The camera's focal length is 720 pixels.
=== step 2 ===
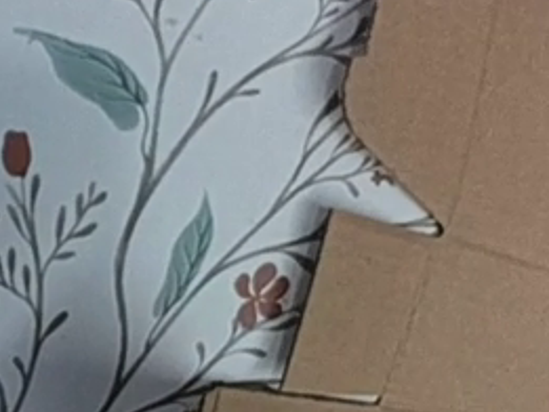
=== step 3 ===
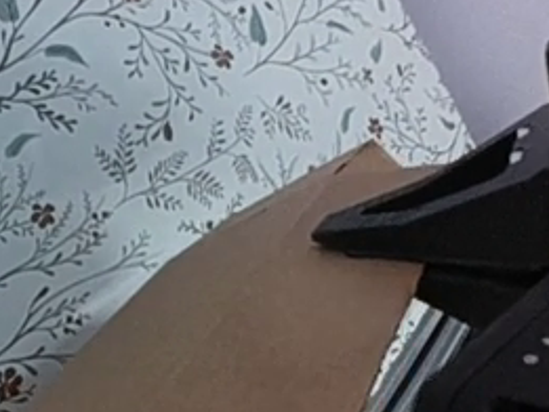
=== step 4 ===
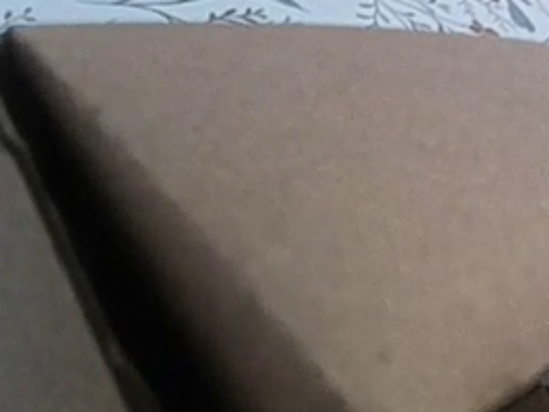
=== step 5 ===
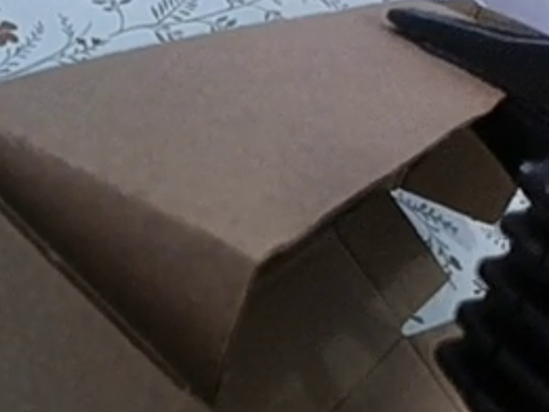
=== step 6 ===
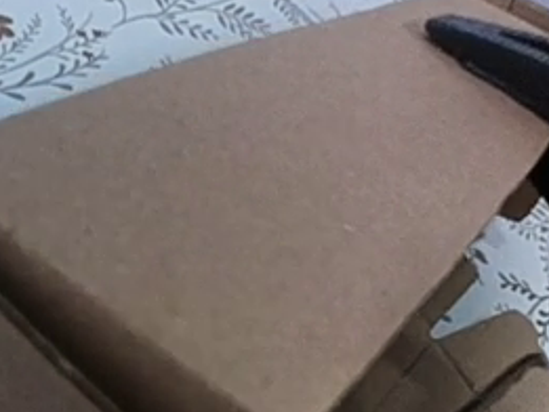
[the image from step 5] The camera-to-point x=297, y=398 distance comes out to 20.8 cm.
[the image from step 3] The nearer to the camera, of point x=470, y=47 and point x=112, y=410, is point x=112, y=410.
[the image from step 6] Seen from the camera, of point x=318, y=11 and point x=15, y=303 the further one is point x=318, y=11.
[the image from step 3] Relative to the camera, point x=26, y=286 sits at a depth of 33.6 cm.
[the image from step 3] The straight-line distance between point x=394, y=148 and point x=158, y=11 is 24.0 cm.
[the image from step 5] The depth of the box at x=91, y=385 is 7.4 cm.
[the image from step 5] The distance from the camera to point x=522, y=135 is 14.3 cm.
